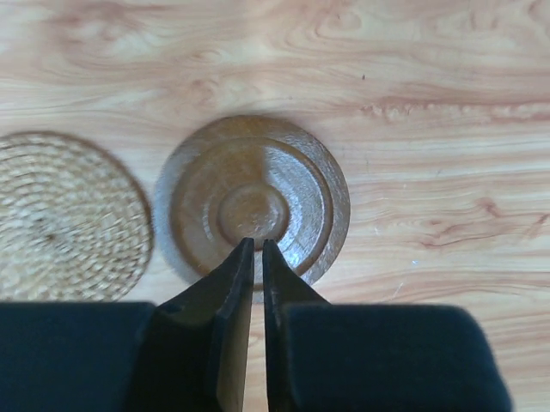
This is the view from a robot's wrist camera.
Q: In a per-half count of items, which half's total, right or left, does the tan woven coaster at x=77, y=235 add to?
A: left
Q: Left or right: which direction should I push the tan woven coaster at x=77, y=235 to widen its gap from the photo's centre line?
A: left
